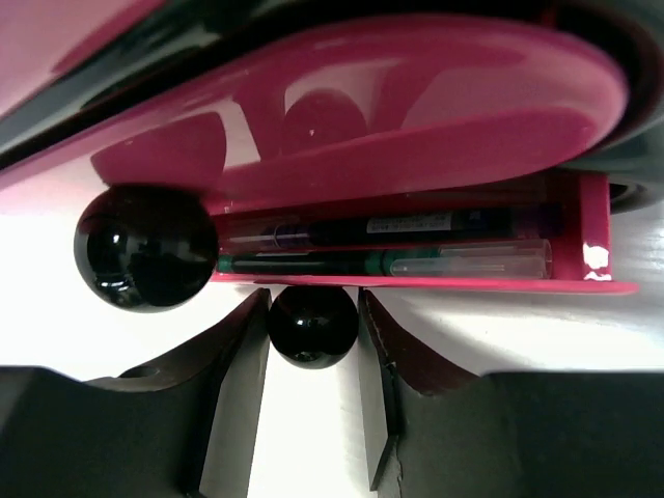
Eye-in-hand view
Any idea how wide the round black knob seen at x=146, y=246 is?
30 millimeters

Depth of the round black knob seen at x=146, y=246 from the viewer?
85 millimeters

